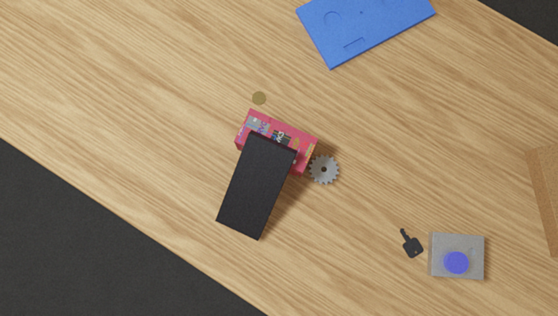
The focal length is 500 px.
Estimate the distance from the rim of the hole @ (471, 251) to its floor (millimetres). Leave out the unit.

6

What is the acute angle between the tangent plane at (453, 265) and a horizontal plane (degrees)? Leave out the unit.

0

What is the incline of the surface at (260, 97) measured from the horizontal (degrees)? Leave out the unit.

0

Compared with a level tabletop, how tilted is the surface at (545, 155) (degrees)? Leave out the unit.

0

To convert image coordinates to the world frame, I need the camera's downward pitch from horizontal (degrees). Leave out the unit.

81

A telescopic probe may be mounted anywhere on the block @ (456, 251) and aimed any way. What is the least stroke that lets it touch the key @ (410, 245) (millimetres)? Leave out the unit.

7

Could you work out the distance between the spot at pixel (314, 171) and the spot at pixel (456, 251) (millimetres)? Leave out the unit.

234

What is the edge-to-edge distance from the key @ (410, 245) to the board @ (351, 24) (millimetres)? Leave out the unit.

266

